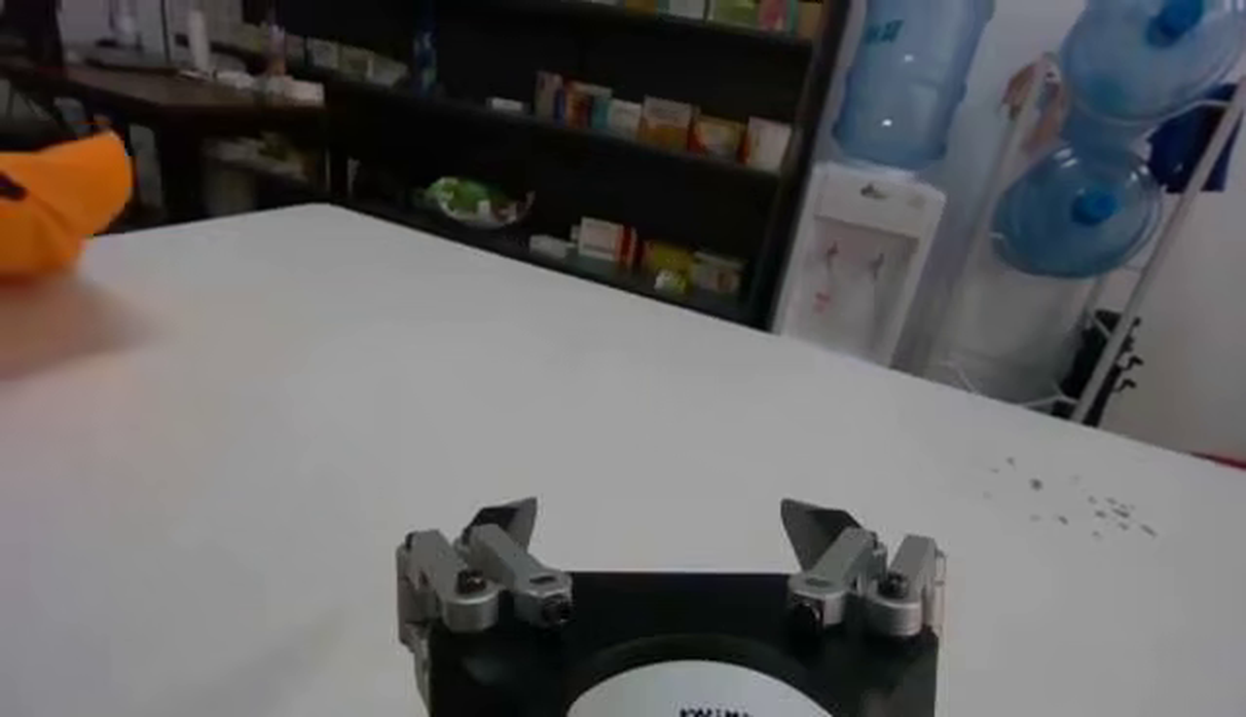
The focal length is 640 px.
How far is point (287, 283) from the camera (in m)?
0.599
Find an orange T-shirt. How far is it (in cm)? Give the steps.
Position in the image: (59, 191)
Opposite edges: (66, 141), (66, 269)
Apparent size = 269 - 141 = 128 px
Physical size ≈ 8.3 cm
Distance from the camera = focal length × physical size / apparent size = 640 × 8.3 / 128 = 41.5 cm
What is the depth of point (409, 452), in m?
0.393
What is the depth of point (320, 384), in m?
0.447
